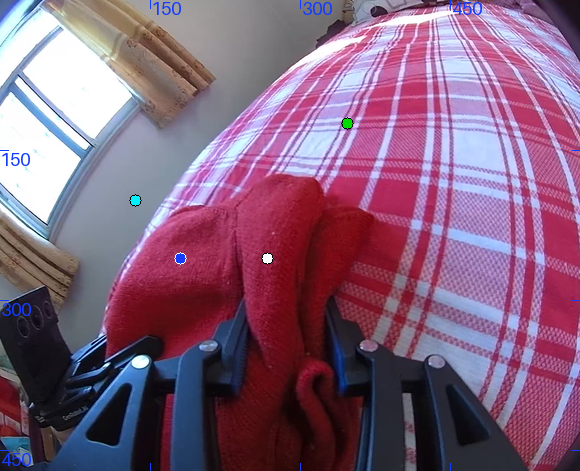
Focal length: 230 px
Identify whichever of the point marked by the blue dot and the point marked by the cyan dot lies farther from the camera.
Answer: The point marked by the cyan dot.
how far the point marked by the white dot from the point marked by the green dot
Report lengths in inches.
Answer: About 7.6in apart.
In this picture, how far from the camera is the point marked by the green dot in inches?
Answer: 8.9in.
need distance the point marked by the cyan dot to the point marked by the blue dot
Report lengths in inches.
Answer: Close to 45.3in.
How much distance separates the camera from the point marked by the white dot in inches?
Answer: Around 4.1in.
